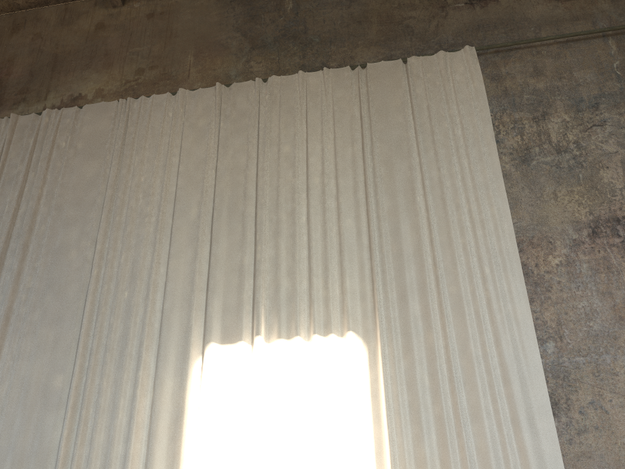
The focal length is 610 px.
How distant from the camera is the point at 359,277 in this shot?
7.08 metres

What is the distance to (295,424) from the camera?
20.0ft

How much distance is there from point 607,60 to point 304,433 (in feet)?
21.0

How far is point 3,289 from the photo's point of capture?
7.81 m

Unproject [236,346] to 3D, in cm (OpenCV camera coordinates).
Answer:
(-85, 124, 676)

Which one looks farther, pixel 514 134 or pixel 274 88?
pixel 274 88

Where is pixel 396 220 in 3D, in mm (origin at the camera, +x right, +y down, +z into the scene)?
(996, -156, 7436)

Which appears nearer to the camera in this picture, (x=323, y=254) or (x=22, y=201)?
(x=323, y=254)

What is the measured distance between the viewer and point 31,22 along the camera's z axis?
11375 millimetres

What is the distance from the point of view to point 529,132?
814cm

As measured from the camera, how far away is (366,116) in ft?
28.1

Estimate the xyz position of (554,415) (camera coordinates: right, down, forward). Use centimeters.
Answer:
(242, 179, 594)

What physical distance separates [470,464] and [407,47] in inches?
244

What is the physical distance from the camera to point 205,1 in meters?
10.9

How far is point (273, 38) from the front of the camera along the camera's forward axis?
32.9 ft

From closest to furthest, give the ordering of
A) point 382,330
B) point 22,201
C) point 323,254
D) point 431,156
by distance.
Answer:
point 382,330, point 323,254, point 431,156, point 22,201

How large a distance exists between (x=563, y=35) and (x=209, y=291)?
5926mm

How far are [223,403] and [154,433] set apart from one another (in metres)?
0.80

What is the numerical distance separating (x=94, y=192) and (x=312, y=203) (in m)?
3.08

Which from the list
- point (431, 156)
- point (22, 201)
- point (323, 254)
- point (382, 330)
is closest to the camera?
point (382, 330)

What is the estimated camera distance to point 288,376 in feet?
21.2

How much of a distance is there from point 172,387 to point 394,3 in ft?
22.3

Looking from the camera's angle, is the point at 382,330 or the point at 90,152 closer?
the point at 382,330
